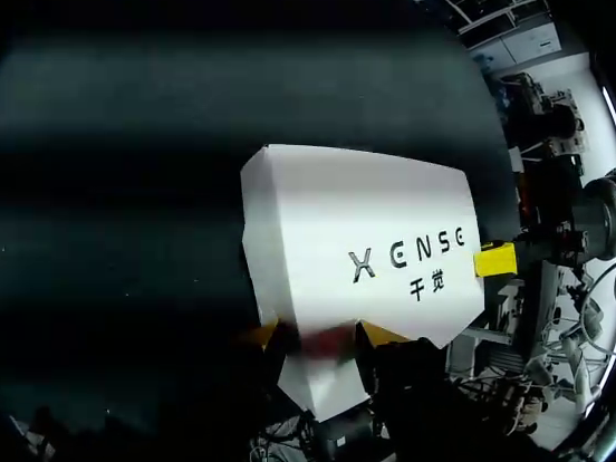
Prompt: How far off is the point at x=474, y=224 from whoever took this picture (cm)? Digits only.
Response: 17.5

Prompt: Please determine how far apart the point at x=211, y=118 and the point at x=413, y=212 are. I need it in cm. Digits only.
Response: 13.7

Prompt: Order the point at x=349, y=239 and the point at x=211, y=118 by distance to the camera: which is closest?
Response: point at x=349, y=239

